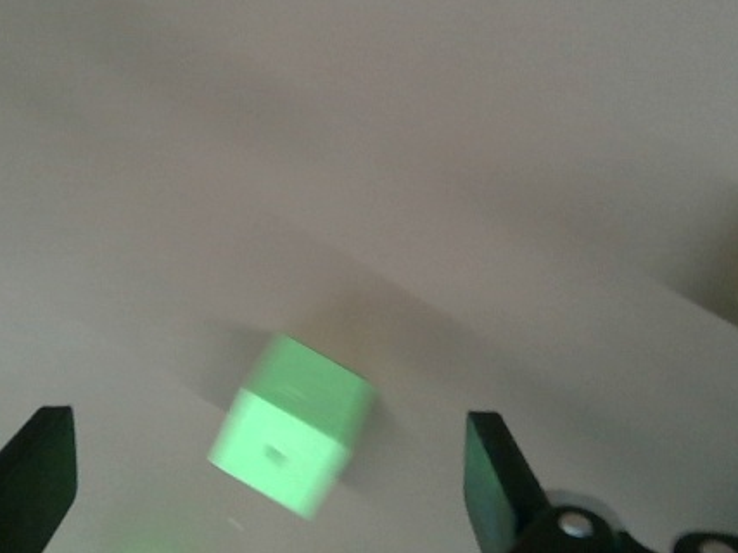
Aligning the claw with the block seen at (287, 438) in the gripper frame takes 1 cm to the left and 10 cm down.
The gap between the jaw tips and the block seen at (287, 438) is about 21 cm.
